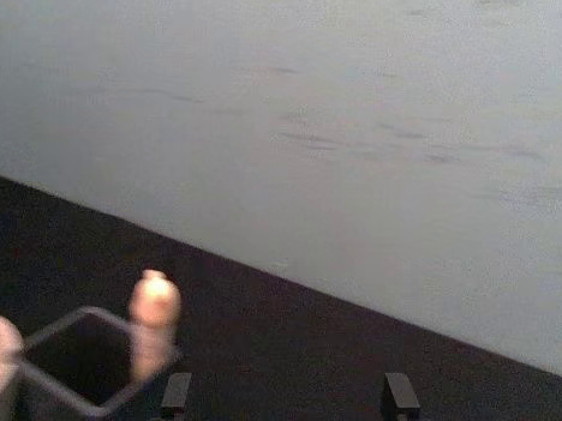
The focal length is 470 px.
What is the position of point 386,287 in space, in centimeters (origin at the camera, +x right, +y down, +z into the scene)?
(10.5, 7.7, 47.4)

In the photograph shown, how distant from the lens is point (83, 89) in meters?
0.598

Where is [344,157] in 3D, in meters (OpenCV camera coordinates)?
(0.059, -0.049, 0.453)

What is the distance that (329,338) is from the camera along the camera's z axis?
1.402 ft

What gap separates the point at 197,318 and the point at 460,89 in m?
0.303

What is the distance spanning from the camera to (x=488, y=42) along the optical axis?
365 millimetres

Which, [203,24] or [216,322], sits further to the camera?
[203,24]

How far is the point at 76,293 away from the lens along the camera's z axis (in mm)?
465

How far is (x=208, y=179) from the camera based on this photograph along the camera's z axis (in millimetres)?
544

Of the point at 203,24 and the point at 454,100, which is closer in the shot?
the point at 454,100

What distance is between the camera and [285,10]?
436 mm

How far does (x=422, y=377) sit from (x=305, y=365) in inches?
3.84

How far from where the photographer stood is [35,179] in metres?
0.717

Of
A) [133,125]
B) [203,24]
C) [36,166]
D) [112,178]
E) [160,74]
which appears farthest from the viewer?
[36,166]

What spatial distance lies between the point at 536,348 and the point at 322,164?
25.6 centimetres

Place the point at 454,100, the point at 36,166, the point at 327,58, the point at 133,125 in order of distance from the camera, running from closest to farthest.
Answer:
the point at 454,100 → the point at 327,58 → the point at 133,125 → the point at 36,166

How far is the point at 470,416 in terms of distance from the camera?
13.97 inches

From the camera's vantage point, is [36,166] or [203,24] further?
[36,166]

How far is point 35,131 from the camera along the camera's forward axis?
678 mm

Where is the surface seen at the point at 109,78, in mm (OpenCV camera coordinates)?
(-206, -158, 570)

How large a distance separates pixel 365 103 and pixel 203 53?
0.182 metres

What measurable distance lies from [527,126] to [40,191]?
0.649 meters

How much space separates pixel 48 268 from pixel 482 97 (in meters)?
0.456
